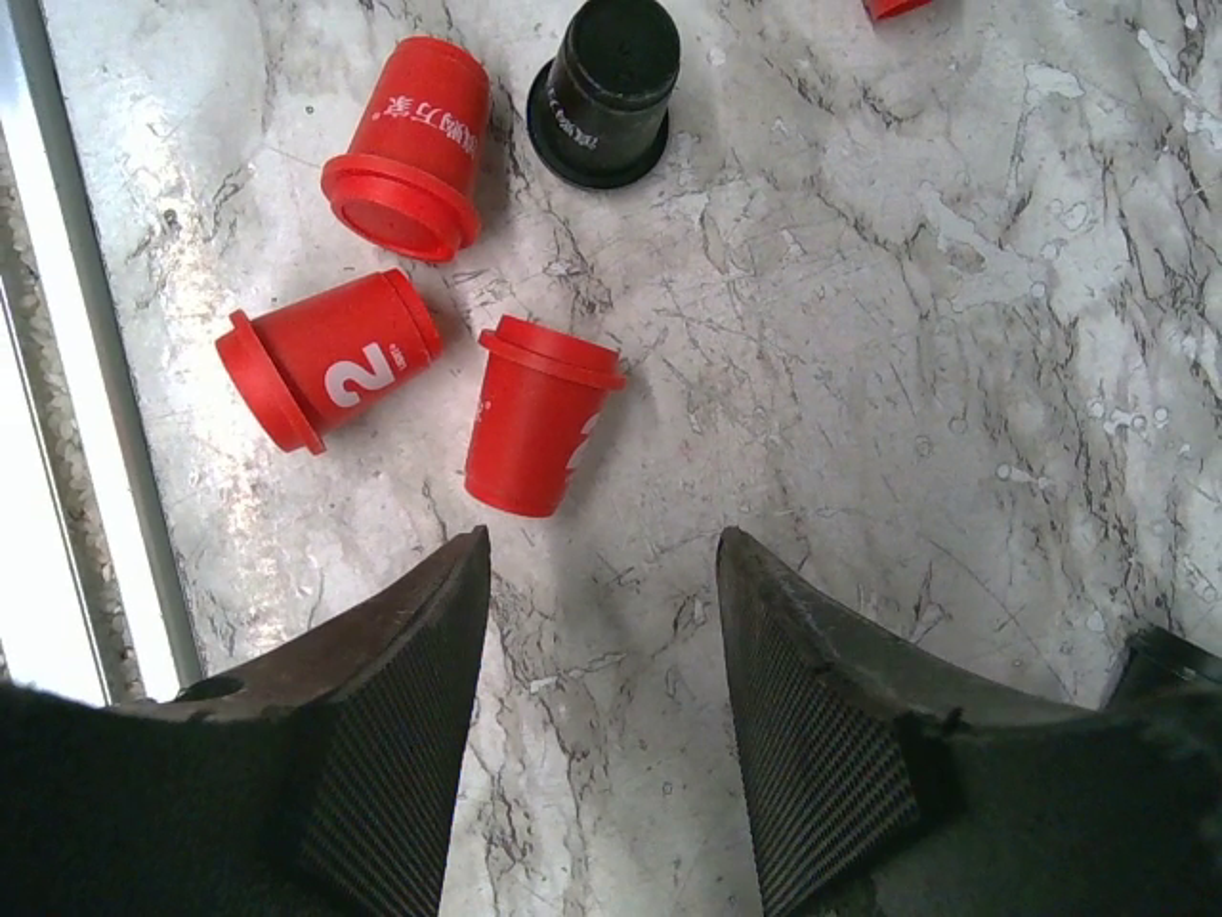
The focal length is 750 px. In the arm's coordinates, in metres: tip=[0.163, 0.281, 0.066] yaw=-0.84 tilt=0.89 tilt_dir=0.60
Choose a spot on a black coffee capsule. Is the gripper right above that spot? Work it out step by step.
Black coffee capsule: at (596, 109)
Where the gripper would land: (563, 529)
Offset right in the picture: about 0.003 m
Offset up in the picture: about 0.094 m
Picture right, in the arm's axes = (cos(yaw), sin(yaw)) = (cos(-0.84), sin(-0.84)) = (0.667, -0.745)
Picture up, in the arm's axes = (-sin(yaw), cos(yaw)) = (0.745, 0.667)
Move = offset right * picture right + offset up * picture up = 0.003 * (0.667, -0.745) + 0.094 * (0.745, 0.667) = (0.072, 0.060) m
Target = tip + move = (0.163, 0.281) + (0.072, 0.060) = (0.235, 0.341) m
Length of the move = sqrt(0.072^2 + 0.060^2) = 0.094 m
Lined up (within 0.02 m)? 0.094 >= 0.02, so no
